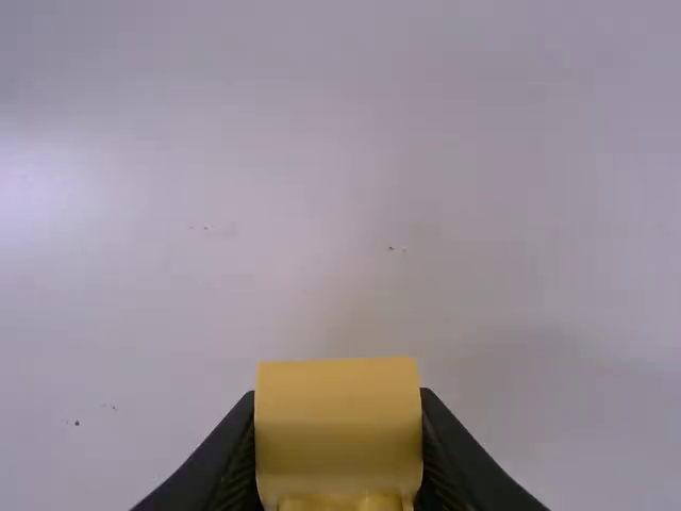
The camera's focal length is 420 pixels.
From point <183, 282> to the smooth yellow block at <337, 427> it is 9.1cm.
With the smooth yellow block at <337, 427> set to zero depth, point <570, 137> sits at 5.0cm.
The distance from the camera to point <435, 207> is 13.4cm.
Taking depth into account, point <343, 293> and point <590, 483> are 10.3cm apart.
A string stretched from point <570, 137> to point <55, 49> would measure 17.3cm.
